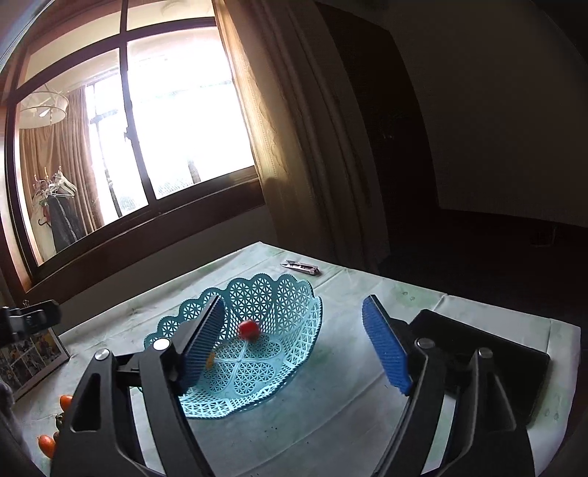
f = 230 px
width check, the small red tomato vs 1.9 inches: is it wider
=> No
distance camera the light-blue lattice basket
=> About 10.0 inches
